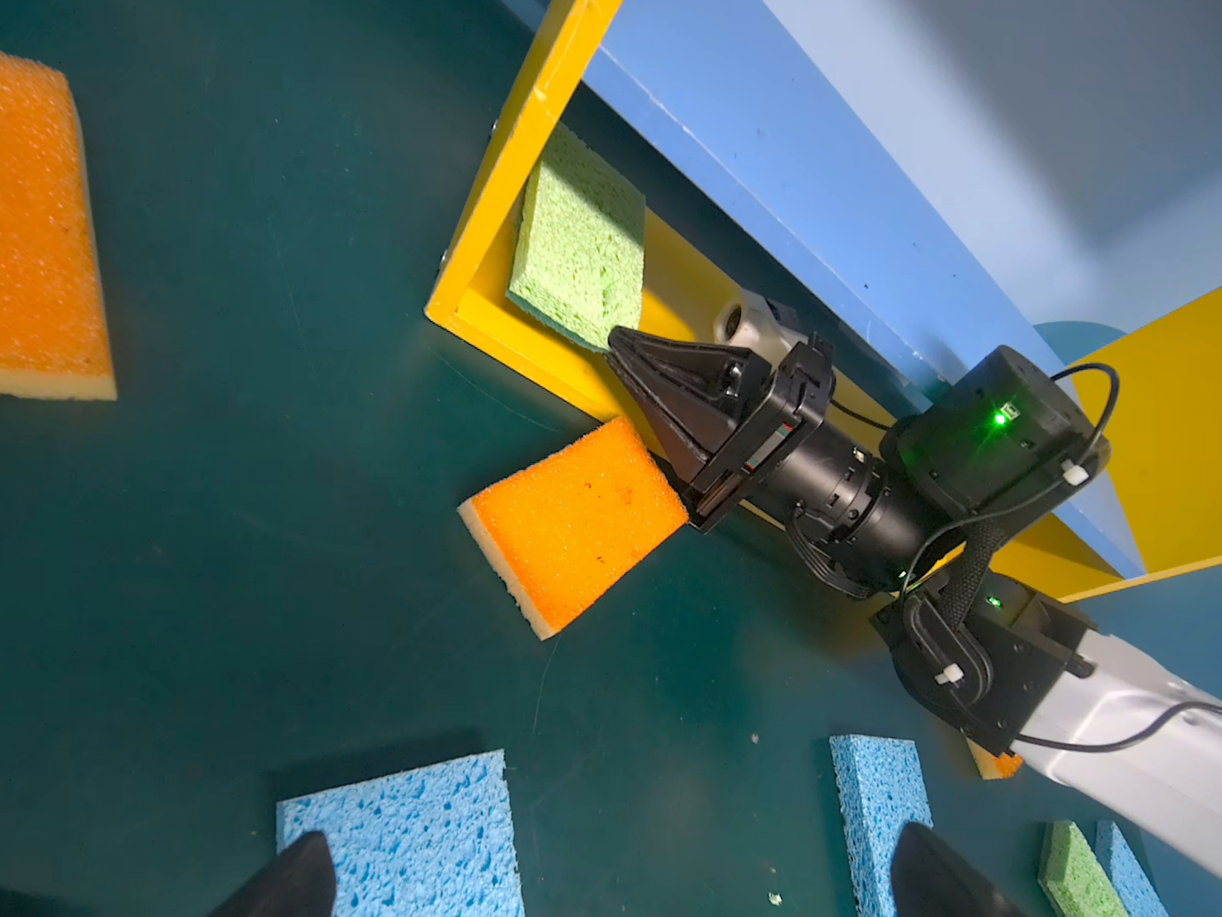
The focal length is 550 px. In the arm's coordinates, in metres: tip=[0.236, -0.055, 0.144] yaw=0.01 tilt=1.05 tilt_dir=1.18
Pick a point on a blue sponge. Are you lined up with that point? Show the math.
Blue sponge: at (407, 860)
Where the gripper would land if lowered straight down: (396, 833)
Error right in the picture ≈ 0.005 m
Error up in the picture ≈ -0.008 m
Picture right, in the arm's axes = (cos(yaw), sin(yaw)) = (cos(0.01), sin(0.01)) = (1.000, 0.010)
Picture up, in the arm's axes = (-sin(yaw), cos(yaw)) = (-0.010, 1.000)
Move = error right * picture right + error up * picture up = 0.005 * (1.000, 0.010) + (-0.008) * (-0.010, 1.000) = (0.005, -0.008) m
Goal = tip + move = (0.236, -0.055) + (0.005, -0.008) = (0.241, -0.063) m
Distance to move = sqrt(0.005^2 + (-0.008)^2) = 0.009 m
Lined up (within 0.02 m)? 0.009 < 0.02, so yes
